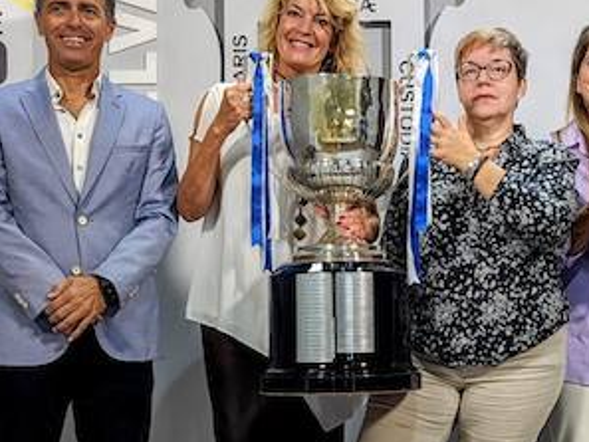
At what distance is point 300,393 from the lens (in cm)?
197

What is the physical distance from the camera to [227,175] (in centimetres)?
235

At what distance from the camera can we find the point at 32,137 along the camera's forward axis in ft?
7.91

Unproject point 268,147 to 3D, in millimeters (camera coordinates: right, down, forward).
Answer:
(-45, -135, 2135)

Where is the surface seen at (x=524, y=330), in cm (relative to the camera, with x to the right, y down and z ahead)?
(45, 21, 220)

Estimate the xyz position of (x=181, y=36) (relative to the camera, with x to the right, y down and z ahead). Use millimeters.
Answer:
(-324, -538, 3430)

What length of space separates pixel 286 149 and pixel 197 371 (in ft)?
4.58

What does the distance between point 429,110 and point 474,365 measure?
1.71 ft

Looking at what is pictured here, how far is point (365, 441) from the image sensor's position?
7.48ft

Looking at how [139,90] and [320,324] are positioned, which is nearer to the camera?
[320,324]

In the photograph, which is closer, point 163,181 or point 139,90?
point 163,181

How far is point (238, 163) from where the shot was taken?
2.35 metres

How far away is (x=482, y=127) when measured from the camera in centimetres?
230

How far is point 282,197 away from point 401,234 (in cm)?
24

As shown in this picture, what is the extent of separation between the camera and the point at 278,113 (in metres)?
2.14

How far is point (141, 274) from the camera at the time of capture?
2365 millimetres

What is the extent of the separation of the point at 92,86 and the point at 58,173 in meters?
0.23

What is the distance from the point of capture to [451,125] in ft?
7.25

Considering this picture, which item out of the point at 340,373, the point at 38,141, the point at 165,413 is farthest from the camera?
the point at 165,413

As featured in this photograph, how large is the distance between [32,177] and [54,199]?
6 cm

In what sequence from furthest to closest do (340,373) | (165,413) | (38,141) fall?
(165,413) > (38,141) > (340,373)

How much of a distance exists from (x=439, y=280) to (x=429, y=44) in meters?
1.31
